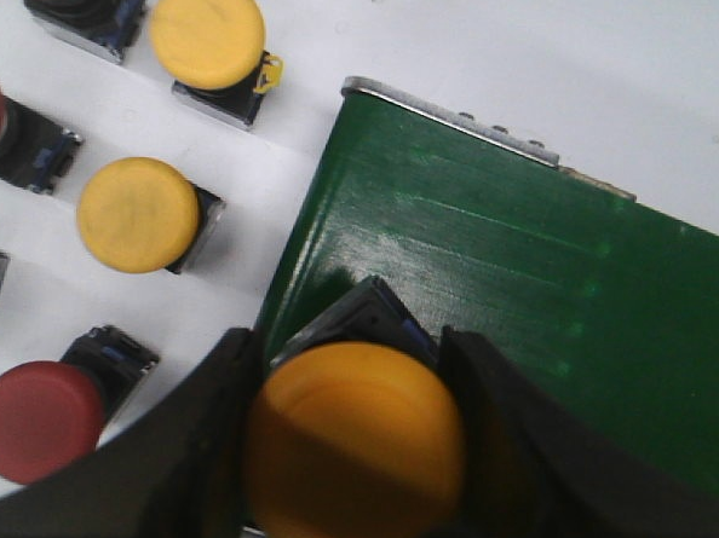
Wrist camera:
Input: Is pixel (95, 472) located more distant from the camera compared to pixel (228, 386)?
Output: no
Input: Please tell me the depth of pixel (680, 52) as seen from the camera. Measure in inches.
Output: 12 inches
Input: When you look at this picture and think about how far things are from the camera, which would you say is nearer, pixel (363, 61) or pixel (431, 183)?
Output: pixel (431, 183)
